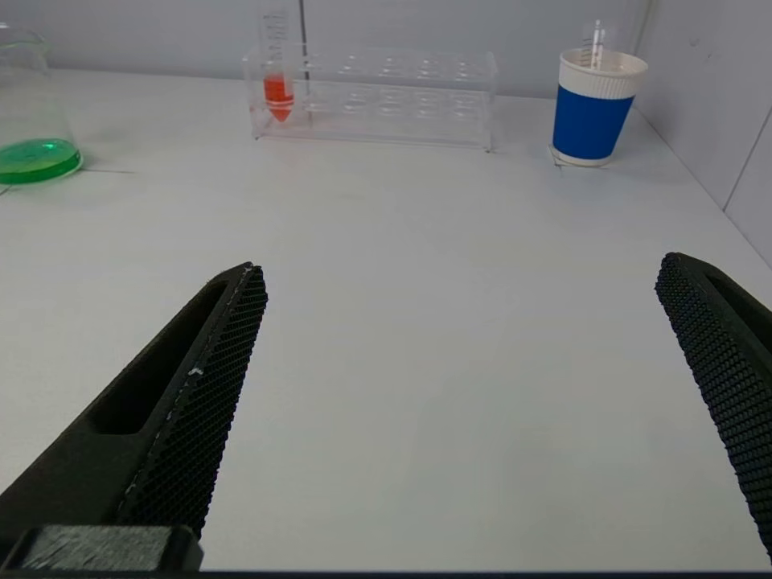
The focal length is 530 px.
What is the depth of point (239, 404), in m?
0.260
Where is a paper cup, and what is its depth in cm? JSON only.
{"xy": [597, 91], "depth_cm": 45.0}
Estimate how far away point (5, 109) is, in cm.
38.7
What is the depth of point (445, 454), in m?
0.246
